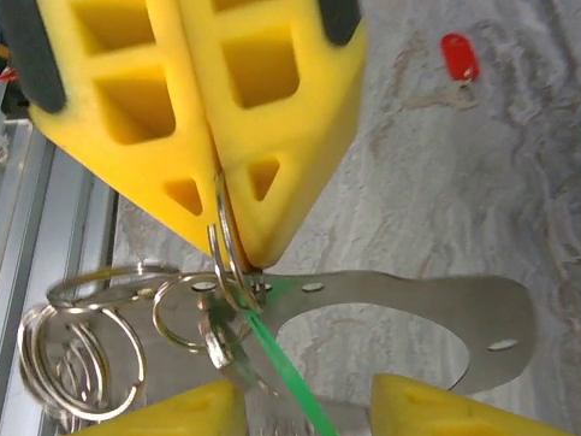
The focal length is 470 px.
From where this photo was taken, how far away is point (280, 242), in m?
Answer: About 0.079m from the camera.
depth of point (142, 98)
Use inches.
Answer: 2.9in.
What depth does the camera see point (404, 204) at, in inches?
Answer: I'd say 11.4in.
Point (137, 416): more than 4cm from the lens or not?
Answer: yep
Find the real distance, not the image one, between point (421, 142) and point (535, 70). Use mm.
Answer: Straight line: 112mm.
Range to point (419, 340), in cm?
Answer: About 25.1cm.
